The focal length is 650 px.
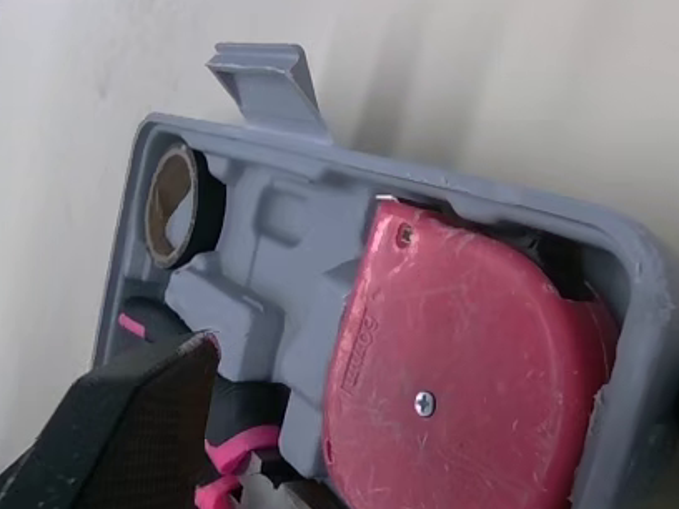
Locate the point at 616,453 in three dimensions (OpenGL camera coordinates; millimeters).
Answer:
(37, -26, -81)

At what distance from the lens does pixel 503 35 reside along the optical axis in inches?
5.26

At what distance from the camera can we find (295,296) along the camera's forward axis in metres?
0.16

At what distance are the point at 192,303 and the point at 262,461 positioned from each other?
0.06m

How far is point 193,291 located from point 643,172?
131 millimetres

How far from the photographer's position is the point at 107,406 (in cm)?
7.0

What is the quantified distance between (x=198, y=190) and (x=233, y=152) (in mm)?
23

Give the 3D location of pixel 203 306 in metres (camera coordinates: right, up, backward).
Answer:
(-0.039, -0.015, -0.187)

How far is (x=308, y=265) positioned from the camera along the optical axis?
157 mm

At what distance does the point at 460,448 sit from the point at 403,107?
84 mm

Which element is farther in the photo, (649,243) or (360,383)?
(360,383)

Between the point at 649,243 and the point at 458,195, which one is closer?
the point at 649,243

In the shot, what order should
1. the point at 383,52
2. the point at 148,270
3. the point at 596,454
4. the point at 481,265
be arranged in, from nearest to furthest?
the point at 596,454
the point at 481,265
the point at 383,52
the point at 148,270

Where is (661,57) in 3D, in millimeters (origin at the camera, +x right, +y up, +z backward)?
(53, 32, -105)

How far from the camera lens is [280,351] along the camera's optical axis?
165 mm

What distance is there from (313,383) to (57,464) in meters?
0.09

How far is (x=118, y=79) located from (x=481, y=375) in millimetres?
288

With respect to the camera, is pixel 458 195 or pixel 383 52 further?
pixel 383 52

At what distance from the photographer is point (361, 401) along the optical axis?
12.2cm

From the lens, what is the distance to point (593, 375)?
8.6 centimetres

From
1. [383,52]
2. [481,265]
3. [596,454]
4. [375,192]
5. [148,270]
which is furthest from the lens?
[148,270]

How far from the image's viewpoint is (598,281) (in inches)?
3.73

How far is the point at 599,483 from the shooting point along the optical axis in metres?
0.08
